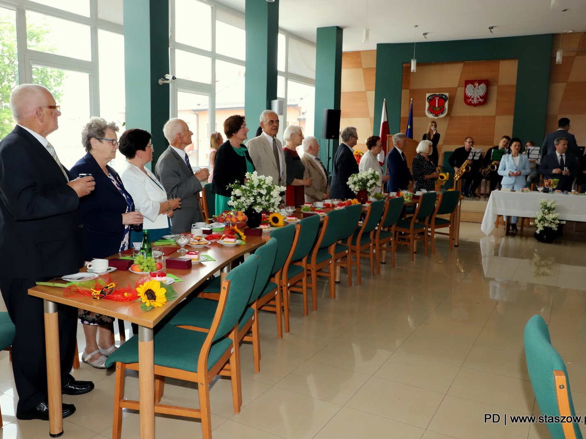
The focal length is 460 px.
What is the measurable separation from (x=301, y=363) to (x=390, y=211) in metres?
2.91

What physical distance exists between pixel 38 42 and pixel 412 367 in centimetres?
686

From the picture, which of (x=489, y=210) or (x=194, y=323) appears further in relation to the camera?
(x=489, y=210)

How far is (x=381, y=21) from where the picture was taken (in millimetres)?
11025

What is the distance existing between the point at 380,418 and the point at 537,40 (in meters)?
12.5

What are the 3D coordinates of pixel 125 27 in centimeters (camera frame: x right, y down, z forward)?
(-244, -279, 656)

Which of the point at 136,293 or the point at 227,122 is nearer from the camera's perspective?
the point at 136,293

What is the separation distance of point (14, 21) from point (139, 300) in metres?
6.23

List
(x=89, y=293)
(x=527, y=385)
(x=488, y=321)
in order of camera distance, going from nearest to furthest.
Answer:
(x=89, y=293) → (x=527, y=385) → (x=488, y=321)

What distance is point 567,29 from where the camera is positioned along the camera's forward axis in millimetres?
11540

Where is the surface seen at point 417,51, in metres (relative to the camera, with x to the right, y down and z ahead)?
(3.58, -4.84, 13.23)

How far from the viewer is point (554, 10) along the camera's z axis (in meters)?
9.87

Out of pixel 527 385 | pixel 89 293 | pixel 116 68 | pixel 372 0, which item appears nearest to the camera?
pixel 89 293

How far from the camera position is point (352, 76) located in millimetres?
14401

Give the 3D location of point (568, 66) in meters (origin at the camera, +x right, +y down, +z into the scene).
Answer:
(7.15, -3.97, 12.07)

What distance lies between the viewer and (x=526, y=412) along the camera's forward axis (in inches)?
110

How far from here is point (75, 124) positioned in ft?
24.3

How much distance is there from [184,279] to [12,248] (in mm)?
883

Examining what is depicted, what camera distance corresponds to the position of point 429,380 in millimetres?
3154

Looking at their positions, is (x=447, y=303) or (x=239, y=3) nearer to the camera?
(x=447, y=303)

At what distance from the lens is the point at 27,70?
6.59m

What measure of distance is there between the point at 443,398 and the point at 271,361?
1199 millimetres

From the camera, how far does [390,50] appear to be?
44.1 ft
